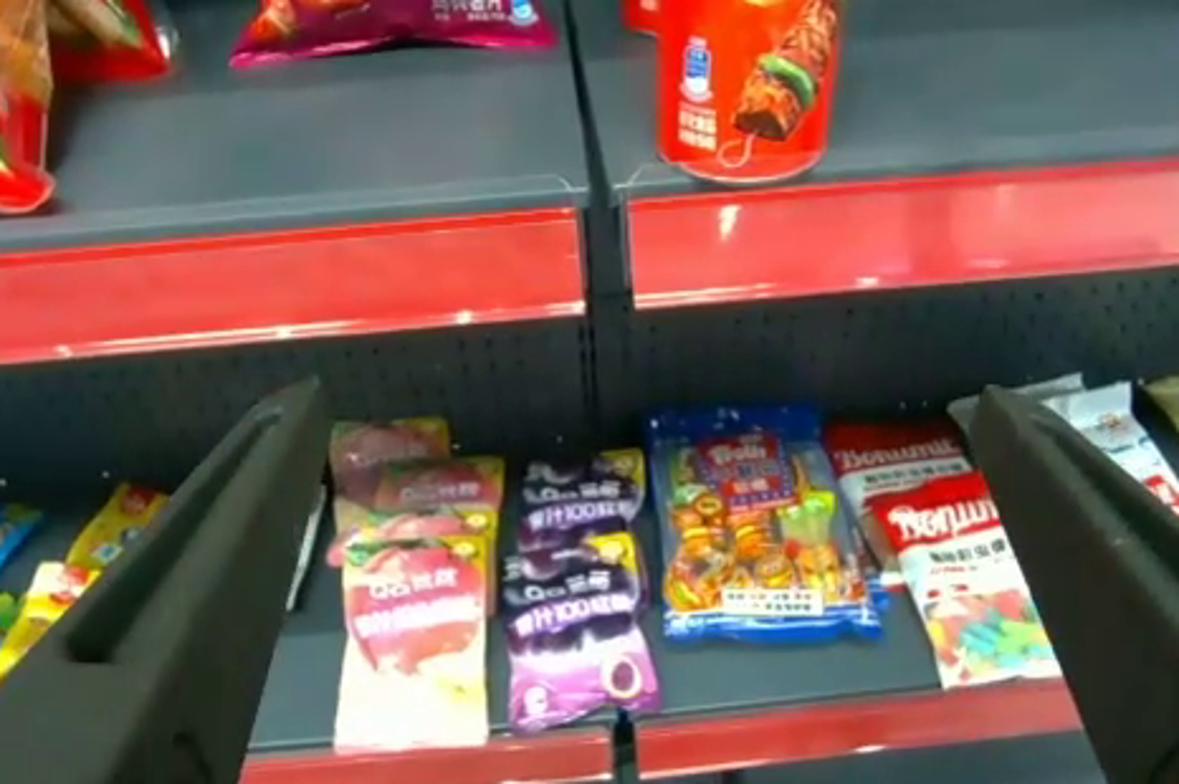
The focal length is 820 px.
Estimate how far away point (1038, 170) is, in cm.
29.5
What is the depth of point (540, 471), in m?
0.747
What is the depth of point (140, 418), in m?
0.723
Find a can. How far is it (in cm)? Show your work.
Position in the image: (750, 44)
Edge pixels: (659, 80), (833, 80)
Span in pixels = 833 - 659 = 174 px
Real span: about 6.2 cm
Depth = focal length * real span / span in pixels = 820 * 6.2 / 174 = 29.2 cm
